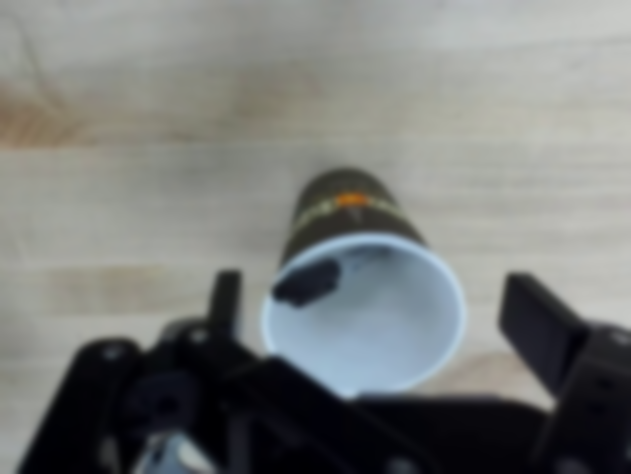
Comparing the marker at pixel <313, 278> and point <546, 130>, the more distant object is point <546, 130>.
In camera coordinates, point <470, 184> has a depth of 29.8 centimetres.
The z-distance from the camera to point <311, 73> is 26.4 centimetres.
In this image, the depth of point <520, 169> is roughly 29.4 centimetres.
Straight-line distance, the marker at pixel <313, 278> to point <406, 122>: 12.6 centimetres.
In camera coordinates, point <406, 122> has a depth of 27.8 centimetres.
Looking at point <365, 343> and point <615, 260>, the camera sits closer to point <365, 343>.
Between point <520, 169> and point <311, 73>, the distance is 13.6 centimetres.
